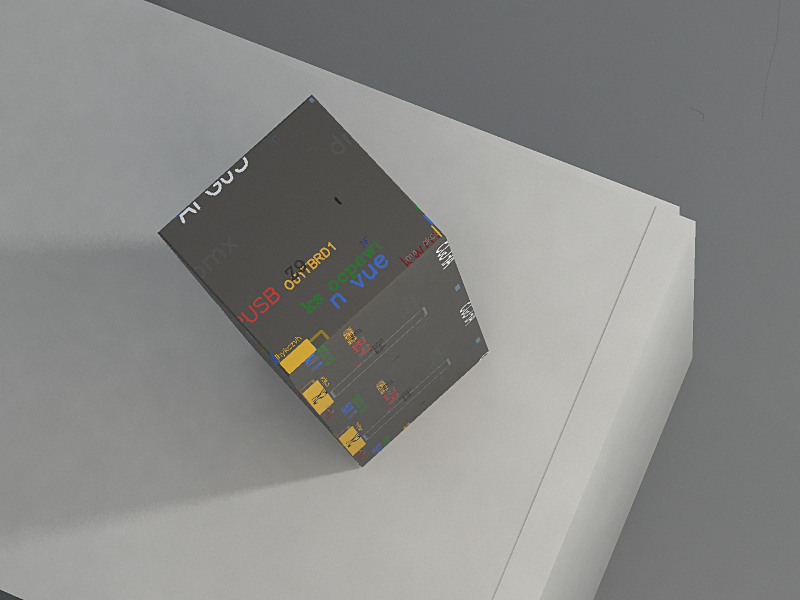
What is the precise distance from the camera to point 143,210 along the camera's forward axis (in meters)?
1.154

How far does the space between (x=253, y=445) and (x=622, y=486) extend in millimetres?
246

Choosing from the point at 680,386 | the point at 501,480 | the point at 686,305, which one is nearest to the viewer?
the point at 501,480

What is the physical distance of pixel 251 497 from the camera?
1.124 metres

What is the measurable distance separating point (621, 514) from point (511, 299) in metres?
0.275

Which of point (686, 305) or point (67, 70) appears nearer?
point (67, 70)

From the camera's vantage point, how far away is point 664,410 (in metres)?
1.385

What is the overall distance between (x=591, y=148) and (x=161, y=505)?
1.401 ft

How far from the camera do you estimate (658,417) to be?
53.65 inches

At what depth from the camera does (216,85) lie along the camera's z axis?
3.812 ft

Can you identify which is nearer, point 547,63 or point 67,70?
point 67,70

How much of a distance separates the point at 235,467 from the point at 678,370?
0.323 metres

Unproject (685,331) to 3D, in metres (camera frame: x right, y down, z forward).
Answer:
(0.138, 0.015, 1.314)

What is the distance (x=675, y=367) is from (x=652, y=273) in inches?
8.80

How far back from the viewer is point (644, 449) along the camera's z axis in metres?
1.354

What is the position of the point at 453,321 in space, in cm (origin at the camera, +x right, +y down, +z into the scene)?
(2.0, 0.8, 103.0)

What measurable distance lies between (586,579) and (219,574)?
256 millimetres

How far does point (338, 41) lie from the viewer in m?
1.491

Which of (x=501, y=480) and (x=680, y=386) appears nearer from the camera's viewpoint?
(x=501, y=480)

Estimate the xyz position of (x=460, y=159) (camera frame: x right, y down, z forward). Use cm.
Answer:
(2.5, -5.9, 114.4)

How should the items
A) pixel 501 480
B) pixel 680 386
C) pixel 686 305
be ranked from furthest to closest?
pixel 680 386, pixel 686 305, pixel 501 480

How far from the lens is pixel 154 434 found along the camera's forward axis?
1.134m

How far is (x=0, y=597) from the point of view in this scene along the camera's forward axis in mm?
1448
